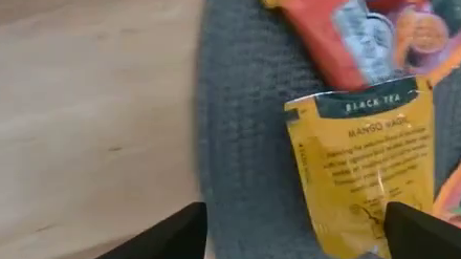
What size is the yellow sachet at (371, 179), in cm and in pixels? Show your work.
Actual size ≈ 5.7 cm
Edge pixels: (356, 93), (386, 258)
Size in the image = √((386 − 356)² + (258 − 93)²) = 168 px
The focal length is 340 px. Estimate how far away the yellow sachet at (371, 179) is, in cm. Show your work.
Distance = focal length × actual size ÷ size in the image = 340 × 5.7 ÷ 168 = 11.5 cm
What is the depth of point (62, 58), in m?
0.097
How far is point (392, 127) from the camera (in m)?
0.110
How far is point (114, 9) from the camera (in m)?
0.098
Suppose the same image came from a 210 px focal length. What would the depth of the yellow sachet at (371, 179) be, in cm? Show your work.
Distance = focal length × actual size ÷ size in the image = 210 × 5.7 ÷ 168 = 7.1 cm
